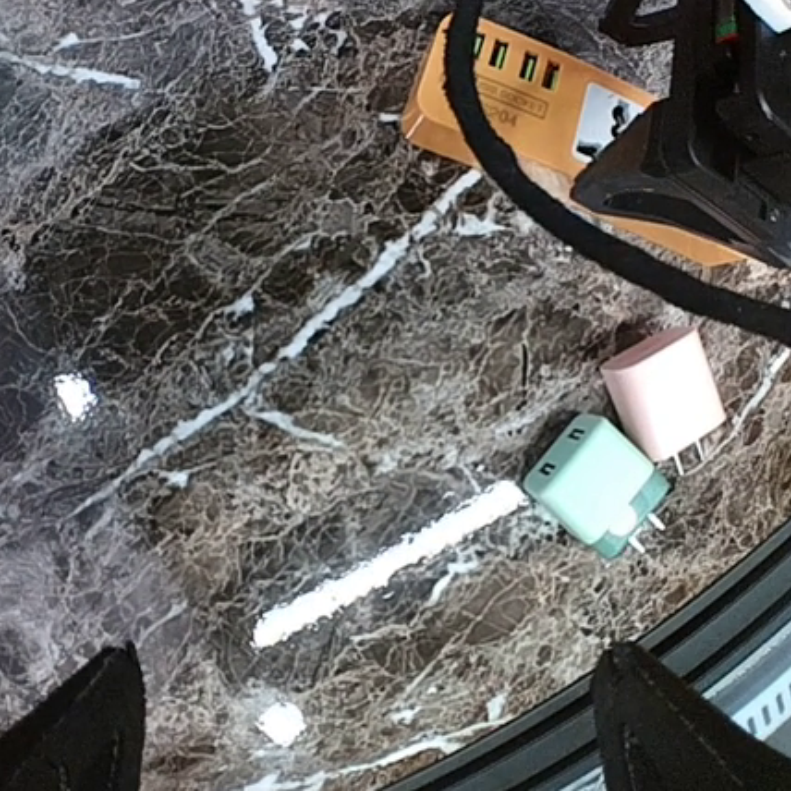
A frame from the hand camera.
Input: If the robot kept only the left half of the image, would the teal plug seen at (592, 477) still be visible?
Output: No
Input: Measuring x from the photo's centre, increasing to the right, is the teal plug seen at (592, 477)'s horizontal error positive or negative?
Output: Positive
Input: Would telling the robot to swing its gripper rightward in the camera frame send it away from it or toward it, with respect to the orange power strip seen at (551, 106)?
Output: Toward it
